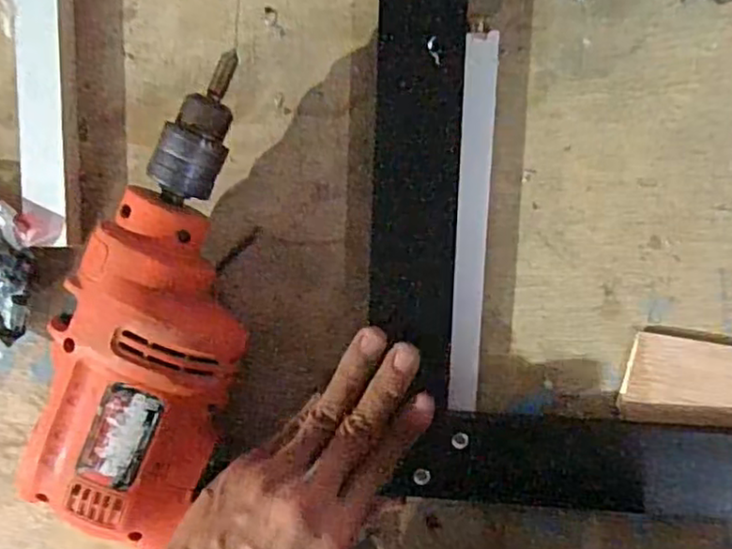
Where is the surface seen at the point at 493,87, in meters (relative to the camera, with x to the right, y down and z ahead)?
(0.067, -0.097, 0.359)

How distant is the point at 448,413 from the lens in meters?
0.363

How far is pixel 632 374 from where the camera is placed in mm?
363

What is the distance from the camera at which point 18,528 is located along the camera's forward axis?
406 mm

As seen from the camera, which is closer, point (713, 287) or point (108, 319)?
point (108, 319)

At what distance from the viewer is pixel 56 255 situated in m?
0.375

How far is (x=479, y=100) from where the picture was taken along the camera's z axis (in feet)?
1.171

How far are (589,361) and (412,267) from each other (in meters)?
0.111

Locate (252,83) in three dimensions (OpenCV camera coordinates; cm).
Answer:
(-6.2, -10.5, 37.7)

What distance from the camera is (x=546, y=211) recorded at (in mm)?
369

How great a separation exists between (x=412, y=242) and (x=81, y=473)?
20.1cm

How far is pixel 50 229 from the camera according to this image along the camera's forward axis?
373mm

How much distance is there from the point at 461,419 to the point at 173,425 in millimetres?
151

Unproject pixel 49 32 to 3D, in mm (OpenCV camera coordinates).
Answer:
(-169, -129, 366)

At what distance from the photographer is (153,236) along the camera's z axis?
12.61 inches

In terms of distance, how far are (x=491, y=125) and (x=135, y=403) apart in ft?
0.750

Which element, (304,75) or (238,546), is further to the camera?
(304,75)

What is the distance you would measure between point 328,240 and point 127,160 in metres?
0.123

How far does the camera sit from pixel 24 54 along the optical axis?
36.6 centimetres

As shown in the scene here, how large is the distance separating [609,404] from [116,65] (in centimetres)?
33.2
